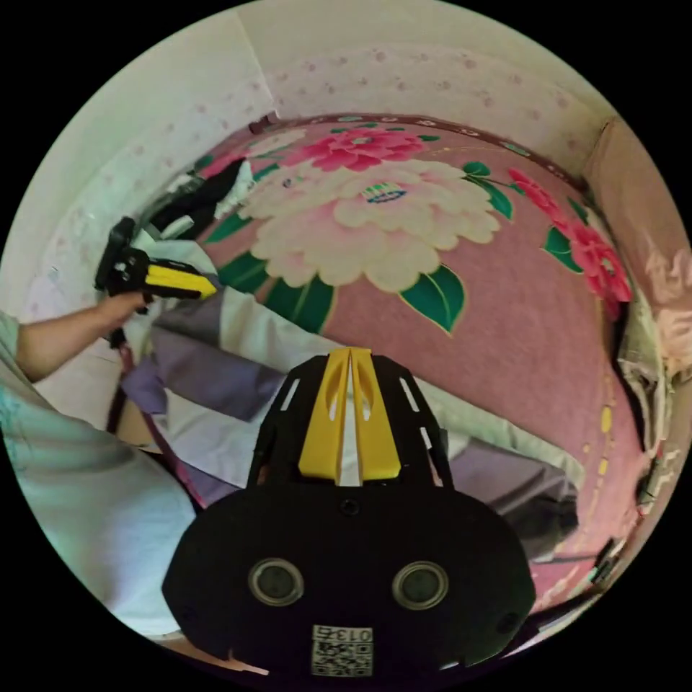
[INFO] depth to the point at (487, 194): 43.8 cm.
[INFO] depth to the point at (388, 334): 32.7 cm.
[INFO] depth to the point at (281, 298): 38.4 cm.
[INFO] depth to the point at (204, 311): 32.7 cm.
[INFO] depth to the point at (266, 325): 32.2 cm.
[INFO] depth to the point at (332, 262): 39.7 cm.
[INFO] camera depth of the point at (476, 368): 29.1 cm.
